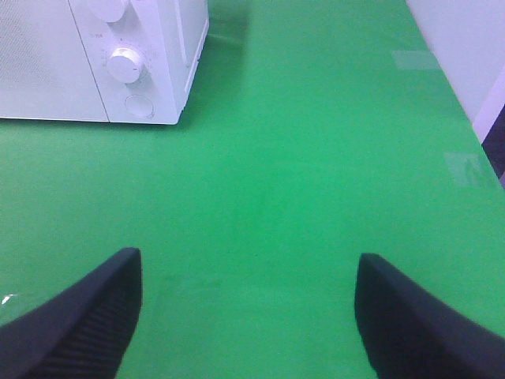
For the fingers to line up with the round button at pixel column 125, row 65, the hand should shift 13.4 cm to the left.
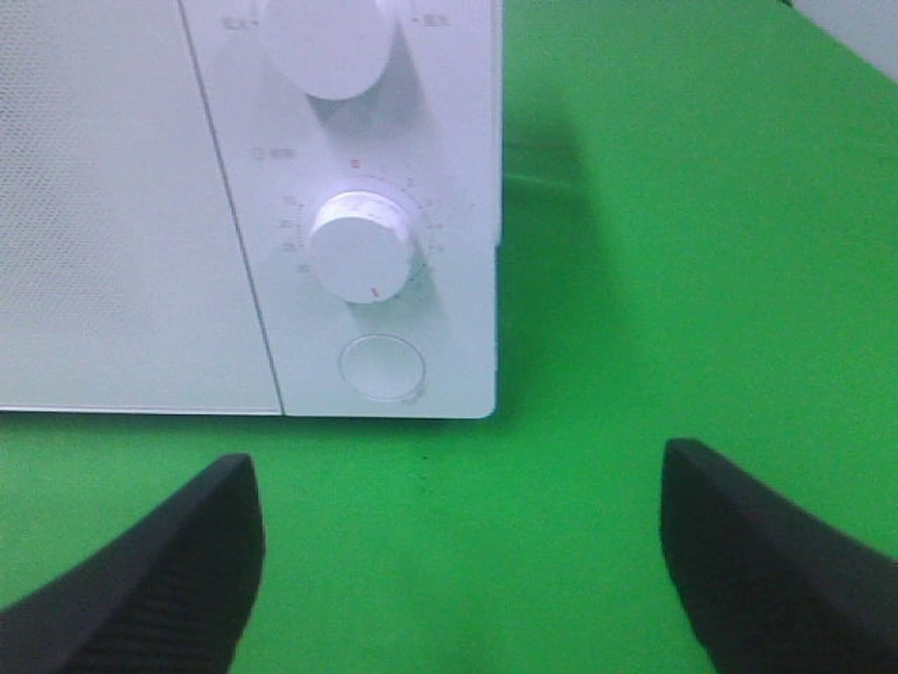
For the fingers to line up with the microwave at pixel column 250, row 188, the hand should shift 6.6 cm to the left.
